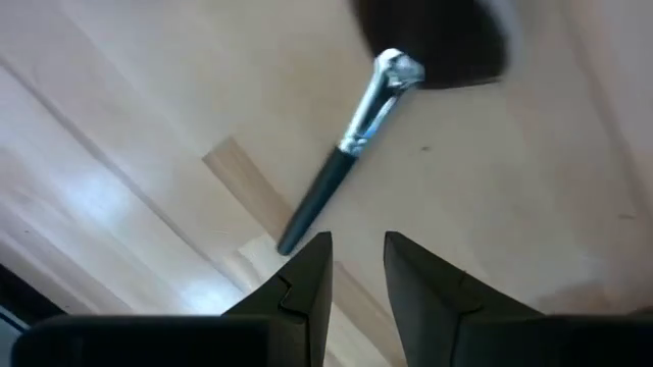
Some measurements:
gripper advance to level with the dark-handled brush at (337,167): 6.3 centimetres
